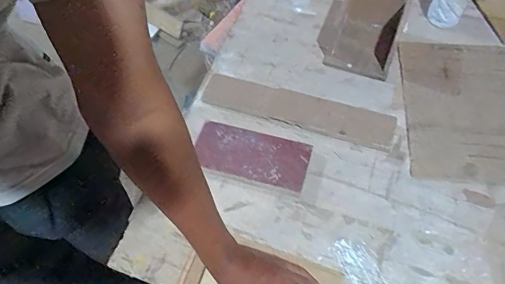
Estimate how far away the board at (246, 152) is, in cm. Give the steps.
Edges: (196, 141), (307, 169)
Physical span ≈ 19.4 cm
Span in pixels = √((307 − 196)² + (169 − 141)²) = 114 px
Focal length ≈ 370 px
Depth = focal length × physical span ÷ span in pixels = 370 × 19.4 ÷ 114 = 63.0 cm
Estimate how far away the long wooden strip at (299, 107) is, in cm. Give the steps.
Edges: (207, 85), (394, 134)
Physical span ≈ 35.2 cm
Span in pixels = √((394 − 207)² + (134 − 85)²) = 193 px
Depth = focal length × physical span ÷ span in pixels = 370 × 35.2 ÷ 193 = 67.5 cm
